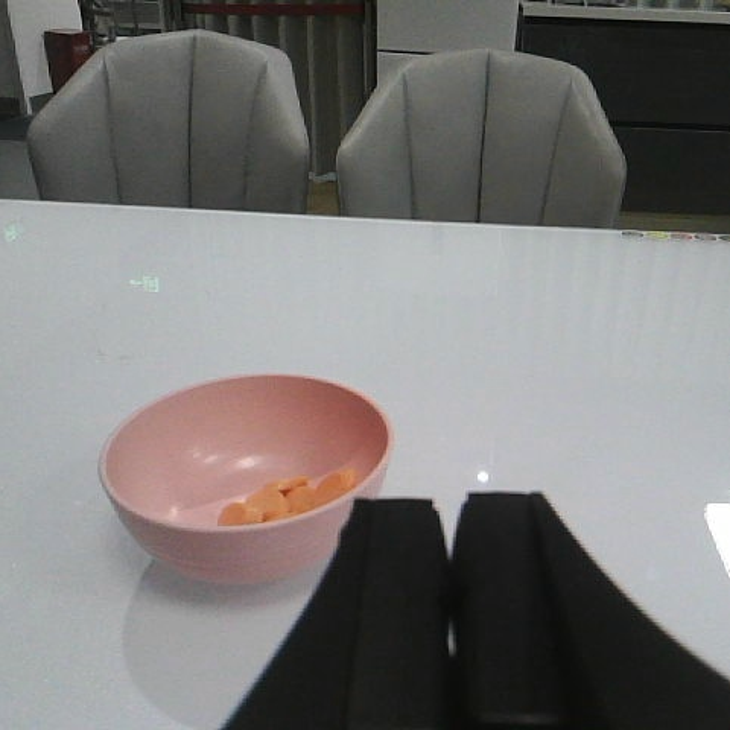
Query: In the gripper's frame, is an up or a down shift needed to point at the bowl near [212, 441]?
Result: Go down.
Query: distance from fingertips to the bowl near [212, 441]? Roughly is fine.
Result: About 0.30 meters straight-line.
